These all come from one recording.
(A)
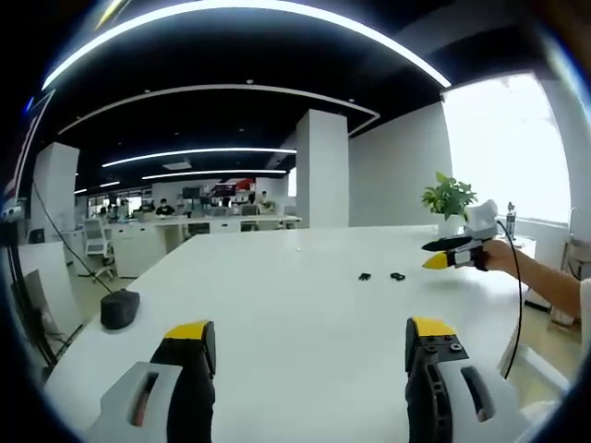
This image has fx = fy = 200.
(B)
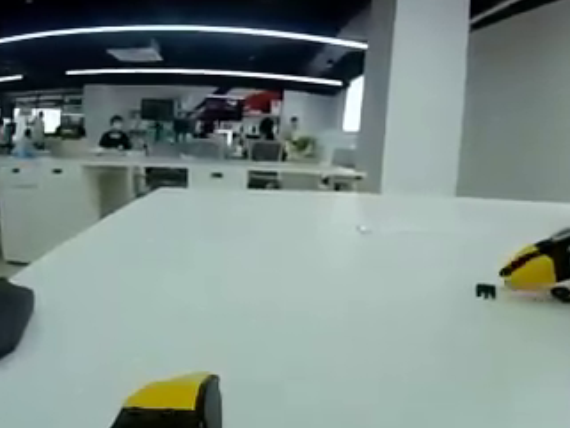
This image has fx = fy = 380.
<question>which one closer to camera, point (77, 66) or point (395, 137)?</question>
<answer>point (395, 137)</answer>
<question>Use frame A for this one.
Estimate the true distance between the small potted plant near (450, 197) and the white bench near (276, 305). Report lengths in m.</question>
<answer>1.06</answer>
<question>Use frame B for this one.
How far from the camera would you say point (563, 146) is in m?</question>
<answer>2.37</answer>
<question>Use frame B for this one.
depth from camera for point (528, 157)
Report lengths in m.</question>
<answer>2.80</answer>
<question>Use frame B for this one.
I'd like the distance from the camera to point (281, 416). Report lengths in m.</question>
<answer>0.17</answer>
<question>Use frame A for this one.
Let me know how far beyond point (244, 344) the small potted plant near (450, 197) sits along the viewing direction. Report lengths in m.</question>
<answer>0.66</answer>
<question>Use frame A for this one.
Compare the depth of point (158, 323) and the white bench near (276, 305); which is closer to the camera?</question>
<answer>point (158, 323)</answer>
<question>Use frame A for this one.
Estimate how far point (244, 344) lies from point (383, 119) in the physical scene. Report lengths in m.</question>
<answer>3.84</answer>
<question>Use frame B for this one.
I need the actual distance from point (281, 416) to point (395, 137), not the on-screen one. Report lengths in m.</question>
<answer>2.88</answer>
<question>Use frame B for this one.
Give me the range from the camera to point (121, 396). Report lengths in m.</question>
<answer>0.18</answer>
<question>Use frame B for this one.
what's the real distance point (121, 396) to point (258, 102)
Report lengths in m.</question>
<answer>5.05</answer>
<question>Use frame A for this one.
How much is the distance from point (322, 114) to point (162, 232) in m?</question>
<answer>3.05</answer>
